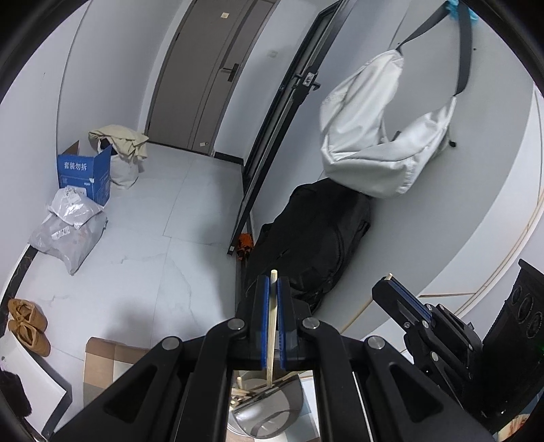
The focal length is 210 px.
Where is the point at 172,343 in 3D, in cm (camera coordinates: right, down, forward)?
(-3.7, 4.1, 6.4)

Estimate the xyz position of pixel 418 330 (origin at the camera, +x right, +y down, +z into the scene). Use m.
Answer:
(0.114, 0.077, 0.120)

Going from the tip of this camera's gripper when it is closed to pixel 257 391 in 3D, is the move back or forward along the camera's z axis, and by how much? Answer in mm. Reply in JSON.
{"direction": "forward", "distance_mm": 81}

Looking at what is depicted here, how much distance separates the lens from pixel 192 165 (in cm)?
187.8

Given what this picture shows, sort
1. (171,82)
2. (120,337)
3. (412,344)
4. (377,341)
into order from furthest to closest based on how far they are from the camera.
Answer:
(171,82), (120,337), (412,344), (377,341)

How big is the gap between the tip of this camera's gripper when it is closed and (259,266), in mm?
505

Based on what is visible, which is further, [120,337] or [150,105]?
[150,105]

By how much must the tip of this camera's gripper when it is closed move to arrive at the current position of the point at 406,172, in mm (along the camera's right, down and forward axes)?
(193, -119, 115)

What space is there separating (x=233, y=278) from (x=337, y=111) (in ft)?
3.06

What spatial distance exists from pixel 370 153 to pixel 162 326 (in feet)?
2.92

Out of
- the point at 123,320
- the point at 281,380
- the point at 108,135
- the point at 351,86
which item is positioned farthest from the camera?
the point at 108,135

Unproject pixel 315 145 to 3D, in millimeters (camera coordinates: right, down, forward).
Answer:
(174, -348, 778)

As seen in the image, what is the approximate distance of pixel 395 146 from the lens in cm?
24.5

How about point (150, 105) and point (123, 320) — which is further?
point (150, 105)

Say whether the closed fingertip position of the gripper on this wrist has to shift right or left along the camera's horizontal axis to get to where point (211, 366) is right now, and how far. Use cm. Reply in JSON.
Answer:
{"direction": "left", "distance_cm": 1.8}

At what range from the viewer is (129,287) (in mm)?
755

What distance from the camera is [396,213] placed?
39.8 cm

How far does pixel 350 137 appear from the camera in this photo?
312 millimetres

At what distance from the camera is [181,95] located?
1.70 metres

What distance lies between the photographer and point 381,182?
0.921ft

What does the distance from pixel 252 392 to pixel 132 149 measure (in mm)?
1388

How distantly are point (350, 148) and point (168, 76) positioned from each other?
2226 millimetres

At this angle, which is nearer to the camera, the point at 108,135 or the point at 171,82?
the point at 108,135

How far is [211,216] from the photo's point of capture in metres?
1.39

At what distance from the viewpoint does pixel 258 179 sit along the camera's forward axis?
91.1 cm

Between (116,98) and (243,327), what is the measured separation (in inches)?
72.88

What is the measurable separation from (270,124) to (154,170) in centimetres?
110.8
